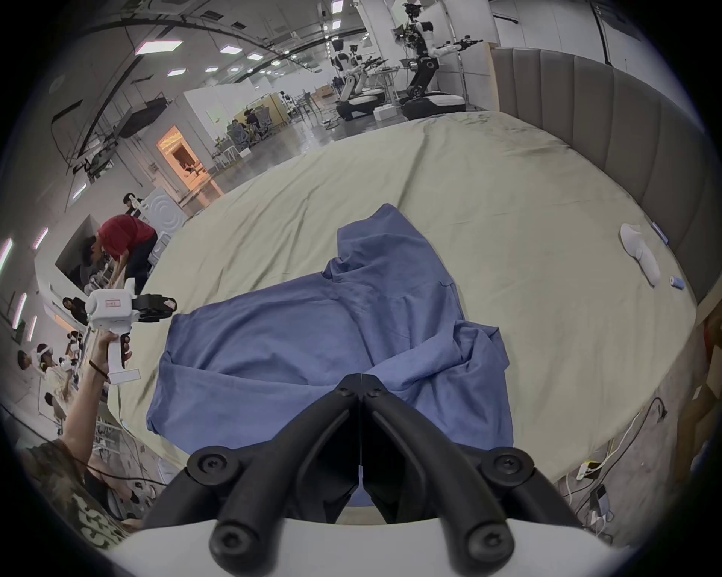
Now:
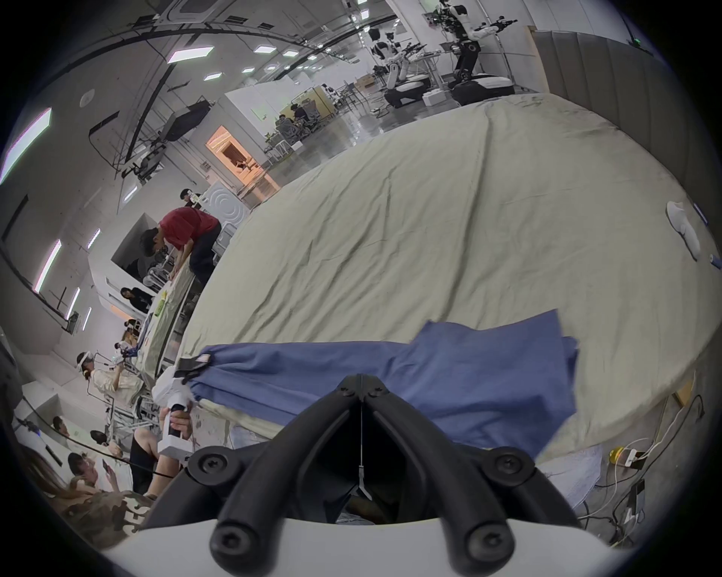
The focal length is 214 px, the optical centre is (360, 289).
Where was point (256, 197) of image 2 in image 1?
[200, 203]
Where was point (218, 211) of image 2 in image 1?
[157, 219]
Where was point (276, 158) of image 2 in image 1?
[223, 164]
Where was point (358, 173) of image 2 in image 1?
[281, 191]
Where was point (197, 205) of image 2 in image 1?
[137, 212]
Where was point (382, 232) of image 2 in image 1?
[286, 263]
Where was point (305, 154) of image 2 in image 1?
[252, 161]
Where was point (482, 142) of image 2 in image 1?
[412, 160]
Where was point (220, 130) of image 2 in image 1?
[173, 130]
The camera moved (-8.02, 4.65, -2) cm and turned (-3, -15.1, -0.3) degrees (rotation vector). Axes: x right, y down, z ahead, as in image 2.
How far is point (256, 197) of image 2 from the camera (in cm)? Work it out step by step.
Match in image 1: (200, 203)
Lens distortion: too large to triangulate
Depth ≈ 410.6 cm
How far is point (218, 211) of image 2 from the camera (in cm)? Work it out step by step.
Match in image 1: (157, 219)
Lens distortion: too large to triangulate
Depth ≈ 230.9 cm
